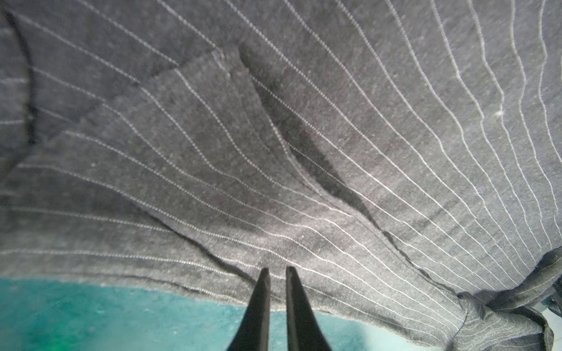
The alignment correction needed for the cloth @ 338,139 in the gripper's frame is 3 cm to the right and 6 cm up.
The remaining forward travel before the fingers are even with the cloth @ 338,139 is 3 cm.
